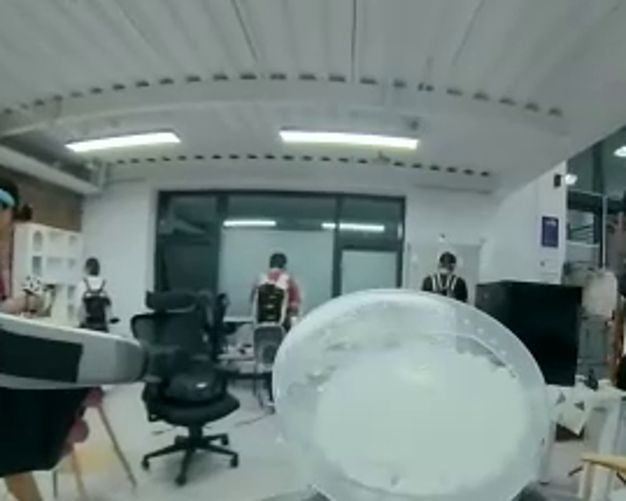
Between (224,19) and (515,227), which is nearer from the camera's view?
(224,19)

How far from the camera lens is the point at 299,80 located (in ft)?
9.409

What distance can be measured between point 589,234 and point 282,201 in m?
4.518

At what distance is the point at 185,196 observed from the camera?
16.716 ft

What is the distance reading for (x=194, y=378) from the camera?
2.287 meters

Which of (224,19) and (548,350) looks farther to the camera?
(224,19)

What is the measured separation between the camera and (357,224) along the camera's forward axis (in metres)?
4.702

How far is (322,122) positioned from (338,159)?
1.021m

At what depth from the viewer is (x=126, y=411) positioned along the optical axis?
10.277 ft

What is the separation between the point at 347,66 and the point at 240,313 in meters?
3.277

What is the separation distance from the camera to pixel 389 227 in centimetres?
463.3

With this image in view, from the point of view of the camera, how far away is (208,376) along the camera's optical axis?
2336 mm

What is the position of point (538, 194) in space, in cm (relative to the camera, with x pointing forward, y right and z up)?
(417.9, 299.4, 88.5)

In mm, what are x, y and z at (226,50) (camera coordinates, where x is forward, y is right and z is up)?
(2542, -669, 1436)

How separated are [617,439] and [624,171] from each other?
17.380 feet

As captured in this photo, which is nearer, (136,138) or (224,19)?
(224,19)

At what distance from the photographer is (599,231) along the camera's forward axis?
13.712 ft
